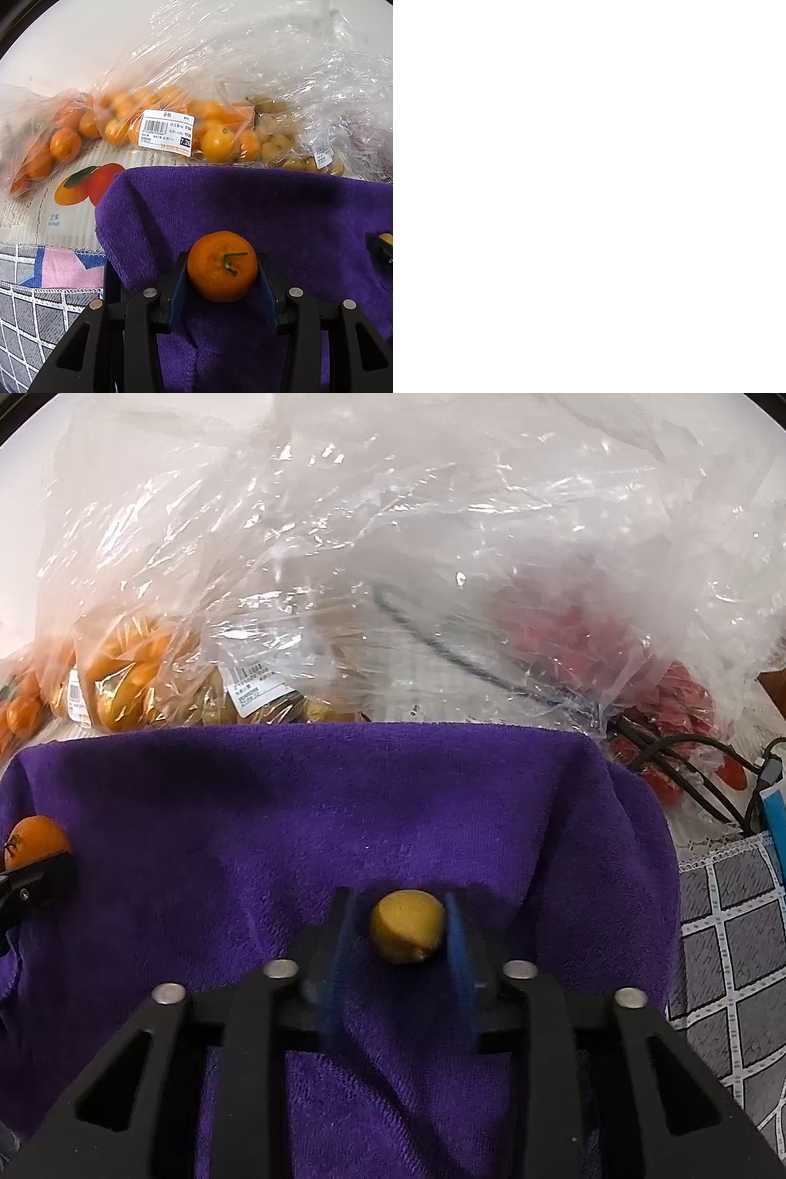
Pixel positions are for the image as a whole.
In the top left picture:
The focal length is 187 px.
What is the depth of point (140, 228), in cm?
10.8
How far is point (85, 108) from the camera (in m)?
0.149
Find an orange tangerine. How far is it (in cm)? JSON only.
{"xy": [222, 274], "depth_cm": 8.8}
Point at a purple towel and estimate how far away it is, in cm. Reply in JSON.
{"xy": [286, 212], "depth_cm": 14.7}
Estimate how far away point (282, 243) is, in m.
0.143
